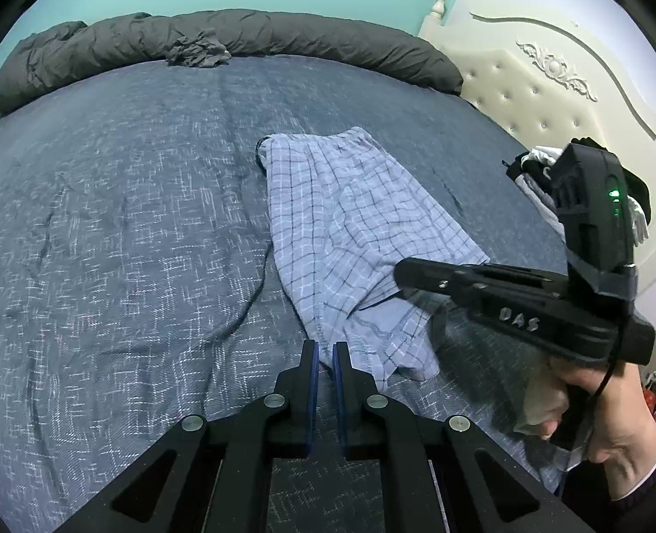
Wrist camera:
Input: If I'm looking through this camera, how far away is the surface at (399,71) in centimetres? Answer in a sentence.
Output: I'd estimate 75.2 cm.
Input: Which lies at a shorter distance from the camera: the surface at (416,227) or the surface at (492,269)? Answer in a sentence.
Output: The surface at (492,269) is the nearer one.
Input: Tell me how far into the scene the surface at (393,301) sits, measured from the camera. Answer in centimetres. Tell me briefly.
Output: About 18.8 cm.
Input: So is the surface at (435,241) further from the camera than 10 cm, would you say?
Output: Yes.
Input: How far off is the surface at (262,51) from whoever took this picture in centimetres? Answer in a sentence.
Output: The depth is 58.0 cm.
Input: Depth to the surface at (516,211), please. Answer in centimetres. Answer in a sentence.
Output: The camera is 40.6 cm from the surface at (516,211).
